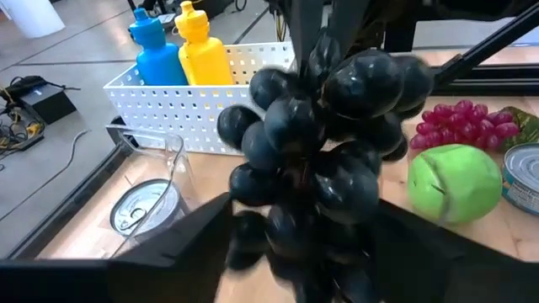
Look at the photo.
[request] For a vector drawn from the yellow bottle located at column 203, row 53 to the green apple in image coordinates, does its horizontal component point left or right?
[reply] right
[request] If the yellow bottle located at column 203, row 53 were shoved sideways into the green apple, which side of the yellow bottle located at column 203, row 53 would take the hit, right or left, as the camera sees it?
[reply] right
